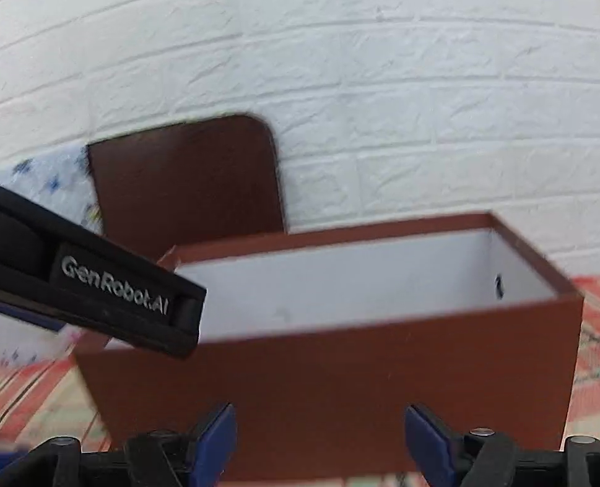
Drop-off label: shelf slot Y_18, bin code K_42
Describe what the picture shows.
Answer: An open brown box with a white interior sits on a striped, checked cloth in front of a white brick-patterned wall, with a dark brown chair back behind it and a black GenRobot.AI-branded device part and gripper fingers in the foreground.
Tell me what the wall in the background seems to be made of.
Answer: White-painted brick or brick-textured panels
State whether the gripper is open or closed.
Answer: The gripper is open, with a wide gap between its two fingers.
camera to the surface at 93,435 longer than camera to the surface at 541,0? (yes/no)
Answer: no
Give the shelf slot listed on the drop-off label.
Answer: Y_18
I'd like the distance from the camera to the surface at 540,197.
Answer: approx. 0.545 m
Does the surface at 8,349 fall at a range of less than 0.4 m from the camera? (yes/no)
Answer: no
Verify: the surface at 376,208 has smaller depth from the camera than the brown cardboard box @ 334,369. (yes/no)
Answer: no
